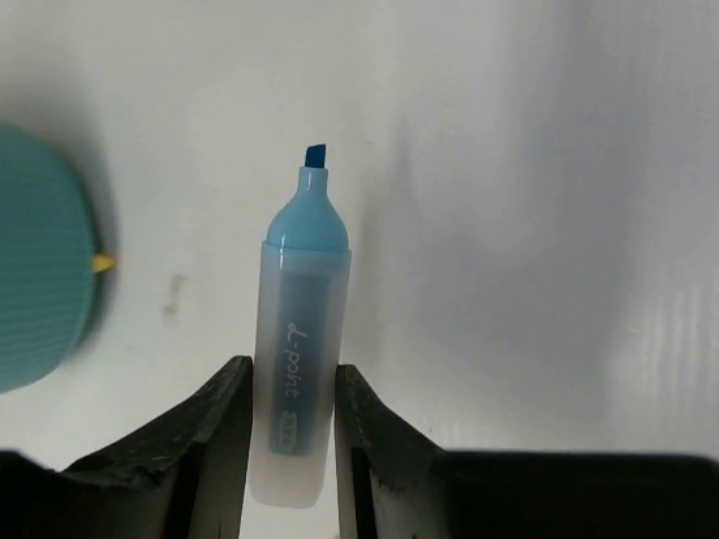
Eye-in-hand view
Q: the translucent light blue highlighter at (306, 257) how wide
[centimetres] Tell me briefly.
A: The translucent light blue highlighter at (306, 257) measures 2.3 centimetres across.
Q: The translucent light blue highlighter at (306, 257) — depth (centimetres)? Tell me briefly.
A: The translucent light blue highlighter at (306, 257) appears at a camera distance of 13.0 centimetres.
